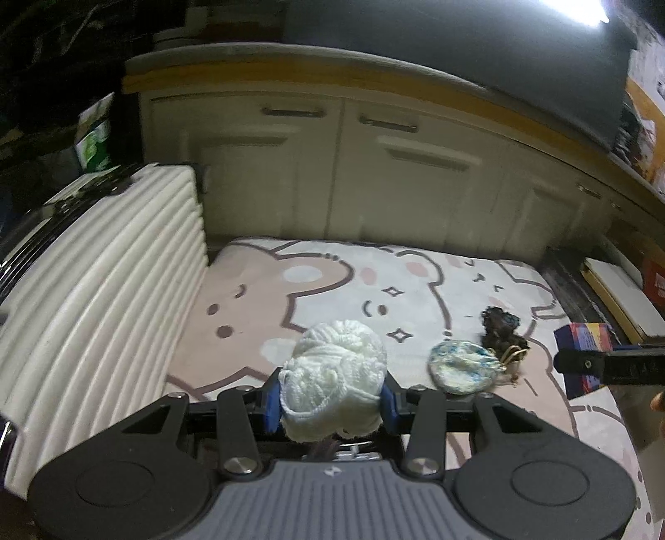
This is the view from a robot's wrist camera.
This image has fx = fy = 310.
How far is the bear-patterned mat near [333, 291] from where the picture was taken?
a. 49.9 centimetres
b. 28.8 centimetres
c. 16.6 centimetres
a. 49.9 centimetres
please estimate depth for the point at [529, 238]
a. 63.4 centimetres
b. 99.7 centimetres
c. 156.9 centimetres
a. 63.4 centimetres
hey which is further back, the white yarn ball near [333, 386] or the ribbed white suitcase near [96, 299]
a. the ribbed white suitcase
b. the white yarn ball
a. the ribbed white suitcase
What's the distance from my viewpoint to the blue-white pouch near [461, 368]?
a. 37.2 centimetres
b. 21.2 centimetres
a. 37.2 centimetres
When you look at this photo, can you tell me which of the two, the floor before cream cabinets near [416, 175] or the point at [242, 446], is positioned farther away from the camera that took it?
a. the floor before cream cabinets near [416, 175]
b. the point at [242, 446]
a. the floor before cream cabinets near [416, 175]
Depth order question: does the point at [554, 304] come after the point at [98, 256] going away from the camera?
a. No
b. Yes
b. Yes
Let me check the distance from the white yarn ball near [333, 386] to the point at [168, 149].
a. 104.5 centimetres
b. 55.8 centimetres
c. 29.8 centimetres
b. 55.8 centimetres
